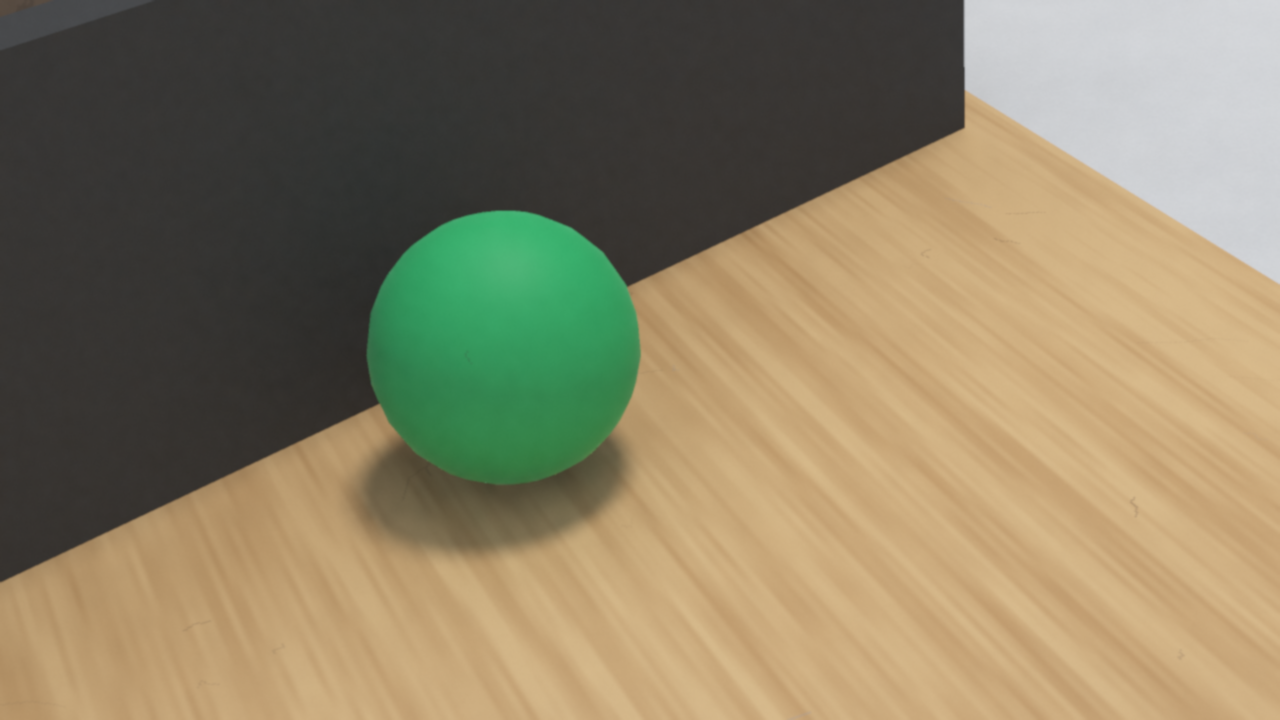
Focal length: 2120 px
Question: between the surface at (x=693, y=147) and the surface at (x=148, y=210) which is further from camera
1. the surface at (x=693, y=147)
2. the surface at (x=148, y=210)
Answer: 1.

Question: Need depth of the ball located at (x=503, y=347) from the camera.
1. 0.289 m
2. 0.203 m
Answer: 1.

Question: Q: distance between the ball located at (x=503, y=347) and the surface at (x=277, y=447)?
1. 0.055 m
2. 0.120 m
Answer: 1.

Question: Which of these is closer to the viewer: the surface at (x=202, y=15) or the surface at (x=1149, y=104)?
1. the surface at (x=1149, y=104)
2. the surface at (x=202, y=15)
Answer: 2.

Question: If you measured from the camera, would the surface at (x=277, y=447) or the surface at (x=25, y=30) be closer?
1. the surface at (x=25, y=30)
2. the surface at (x=277, y=447)
Answer: 1.

Question: Tell me the distance from the viewpoint to the surface at (x=302, y=183).
1. 0.314 m
2. 0.443 m
3. 0.624 m
4. 0.881 m
Answer: 1.

Question: What's the distance between the surface at (x=25, y=30) and the surface at (x=1149, y=104)?
1. 0.227 m
2. 0.548 m
3. 0.851 m
4. 0.352 m
Answer: 1.

